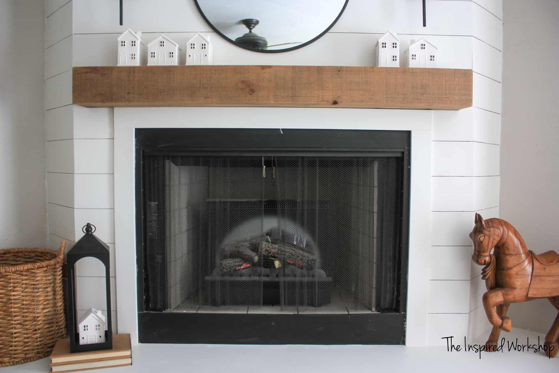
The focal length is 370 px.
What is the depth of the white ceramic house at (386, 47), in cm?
141.6
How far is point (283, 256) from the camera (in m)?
1.58
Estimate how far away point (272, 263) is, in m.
1.60
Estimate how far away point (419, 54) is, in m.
1.42
